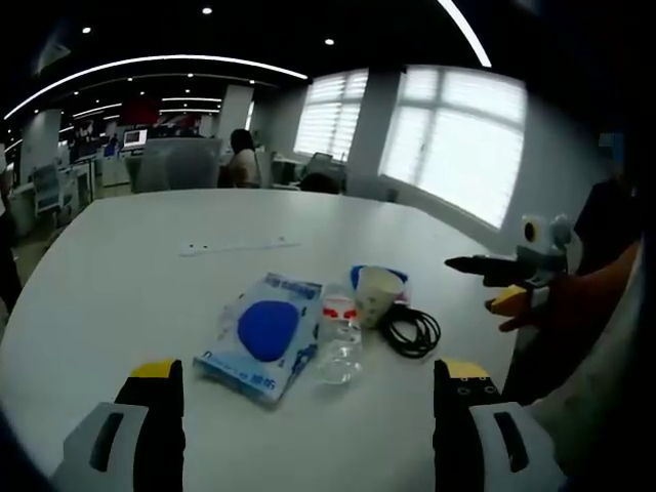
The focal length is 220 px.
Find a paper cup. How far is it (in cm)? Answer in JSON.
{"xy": [379, 289], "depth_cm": 31.0}
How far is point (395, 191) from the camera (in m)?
2.540
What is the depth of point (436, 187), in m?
2.092
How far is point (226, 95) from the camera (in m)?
3.812
